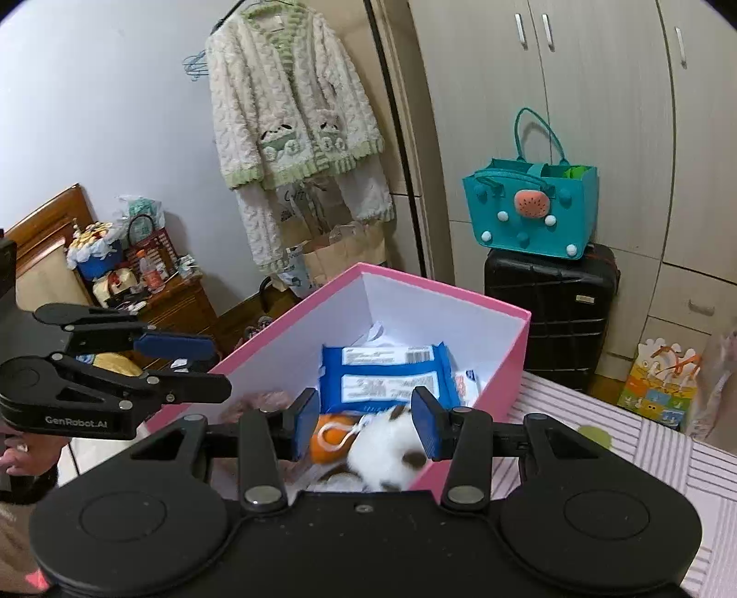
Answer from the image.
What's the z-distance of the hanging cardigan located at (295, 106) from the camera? 91.0 cm
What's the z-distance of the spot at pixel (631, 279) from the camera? 75.2 cm
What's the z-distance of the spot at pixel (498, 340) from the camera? 30.0 cm
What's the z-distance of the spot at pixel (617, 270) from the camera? 69.3 cm
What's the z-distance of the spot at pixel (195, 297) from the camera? 118.9 cm
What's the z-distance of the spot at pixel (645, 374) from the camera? 73.6 cm
